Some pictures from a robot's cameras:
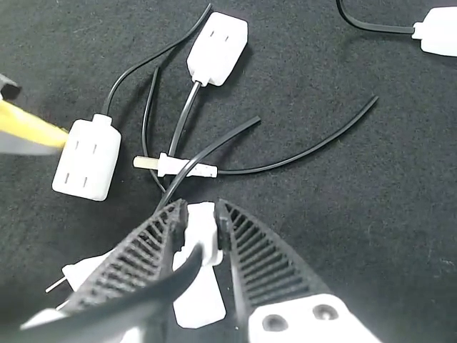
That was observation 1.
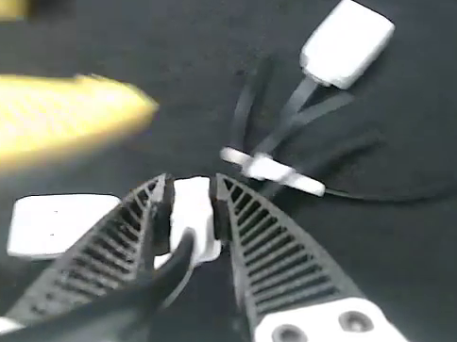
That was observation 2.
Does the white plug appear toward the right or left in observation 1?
Left.
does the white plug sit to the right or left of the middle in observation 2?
Right.
